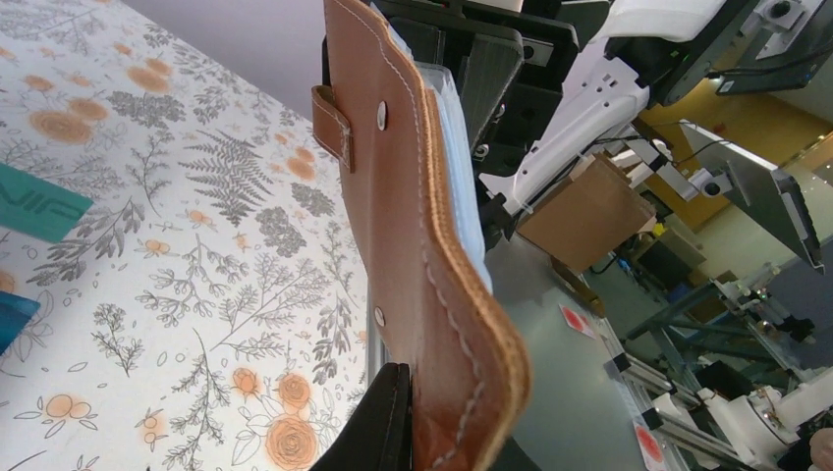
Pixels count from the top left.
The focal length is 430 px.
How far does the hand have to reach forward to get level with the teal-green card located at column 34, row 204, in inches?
8.1
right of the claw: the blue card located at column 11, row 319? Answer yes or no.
No.
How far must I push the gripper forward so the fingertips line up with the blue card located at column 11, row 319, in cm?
12.7
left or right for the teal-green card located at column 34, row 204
left
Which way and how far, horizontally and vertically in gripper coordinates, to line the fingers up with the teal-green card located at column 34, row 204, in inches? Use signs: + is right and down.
(-11.0, 1.4)
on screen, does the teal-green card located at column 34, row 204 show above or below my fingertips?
Above.
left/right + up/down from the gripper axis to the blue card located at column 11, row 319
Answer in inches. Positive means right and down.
(-9.5, 3.1)
